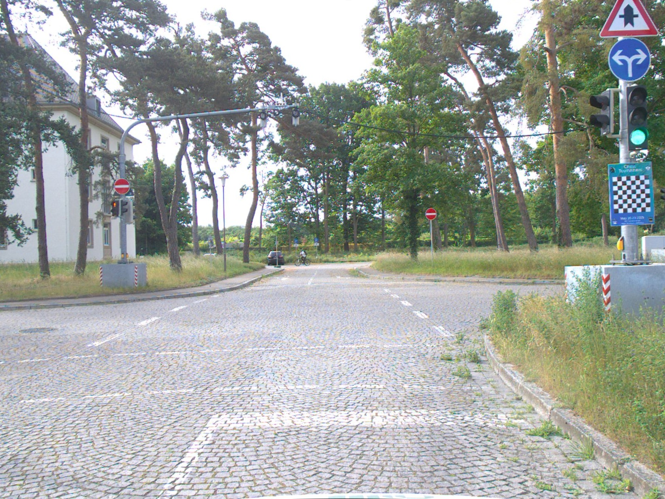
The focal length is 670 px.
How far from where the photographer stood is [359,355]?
954 centimetres

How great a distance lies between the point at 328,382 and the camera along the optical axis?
7.69 m

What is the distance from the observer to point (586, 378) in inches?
247

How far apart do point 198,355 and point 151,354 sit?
95cm

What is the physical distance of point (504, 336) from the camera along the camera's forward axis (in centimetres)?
933

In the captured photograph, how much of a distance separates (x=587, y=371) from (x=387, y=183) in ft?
114

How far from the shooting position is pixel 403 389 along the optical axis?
24.2 ft

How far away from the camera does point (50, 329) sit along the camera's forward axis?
14355 millimetres

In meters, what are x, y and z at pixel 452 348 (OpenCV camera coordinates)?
(1.80, 1.42, 10.03)

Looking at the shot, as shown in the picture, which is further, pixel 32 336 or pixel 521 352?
pixel 32 336

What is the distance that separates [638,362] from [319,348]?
525 cm

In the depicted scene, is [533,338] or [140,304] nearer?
[533,338]

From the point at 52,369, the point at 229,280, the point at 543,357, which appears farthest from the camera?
the point at 229,280

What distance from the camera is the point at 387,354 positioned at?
9628 mm

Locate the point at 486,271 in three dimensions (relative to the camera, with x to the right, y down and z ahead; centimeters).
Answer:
(722, 97, 3131)

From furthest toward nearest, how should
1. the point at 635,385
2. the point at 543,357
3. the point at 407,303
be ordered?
the point at 407,303 > the point at 543,357 > the point at 635,385

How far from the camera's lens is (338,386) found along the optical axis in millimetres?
7554

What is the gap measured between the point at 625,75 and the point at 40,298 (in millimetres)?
19940

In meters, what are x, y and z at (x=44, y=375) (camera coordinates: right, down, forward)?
(-3.84, 1.59, 9.03)

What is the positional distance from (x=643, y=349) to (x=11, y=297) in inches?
857

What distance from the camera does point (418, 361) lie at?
9.02 metres

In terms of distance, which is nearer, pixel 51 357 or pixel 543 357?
pixel 543 357

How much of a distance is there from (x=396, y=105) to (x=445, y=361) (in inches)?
1307
